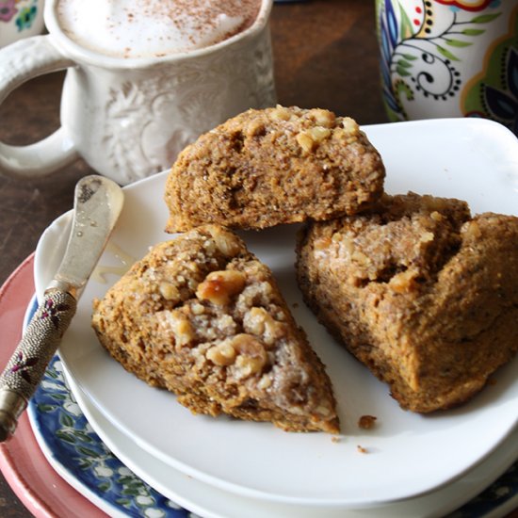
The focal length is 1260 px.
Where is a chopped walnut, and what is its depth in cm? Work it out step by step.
Position in the image: (220, 286)
Opposite edges: (196, 296), (245, 277)
Span in the image = sqrt((245 - 196)^2 + (296 - 277)^2) = 53 px
Actual span ≈ 1.7 cm
Distance = focal length * actual span / span in the image = 1260 * 1.7 / 53 = 40.4 cm
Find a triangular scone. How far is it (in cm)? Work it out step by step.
Position in the image: (215, 334)
Opposite edges: (128, 272), (337, 419)
Span in the image = sqrt((337 - 128)^2 + (419 - 272)^2) = 256 px
Actual span ≈ 8.3 cm
Distance = focal length * actual span / span in the image = 1260 * 8.3 / 256 = 40.9 cm
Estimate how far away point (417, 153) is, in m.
0.494
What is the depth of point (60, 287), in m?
0.445
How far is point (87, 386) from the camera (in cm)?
41.8
